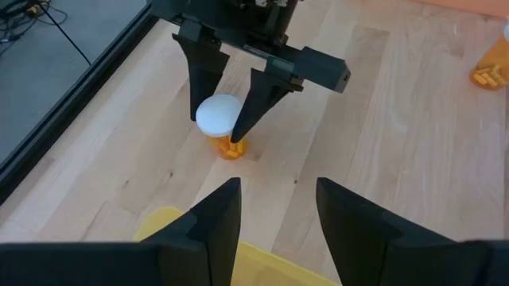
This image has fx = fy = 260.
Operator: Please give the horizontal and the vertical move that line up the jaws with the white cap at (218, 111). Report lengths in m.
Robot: 0.046 m left and 0.003 m up should do it.
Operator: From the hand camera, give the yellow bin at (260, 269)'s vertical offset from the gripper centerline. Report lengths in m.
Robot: Go 0.132 m down.
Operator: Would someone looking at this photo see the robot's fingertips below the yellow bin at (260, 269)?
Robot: No.
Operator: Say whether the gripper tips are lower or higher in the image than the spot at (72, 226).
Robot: The gripper tips are higher in the image.
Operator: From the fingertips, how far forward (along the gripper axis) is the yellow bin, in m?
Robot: 0.085 m along the approach axis.
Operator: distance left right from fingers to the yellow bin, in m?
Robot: Close to 0.007 m left.
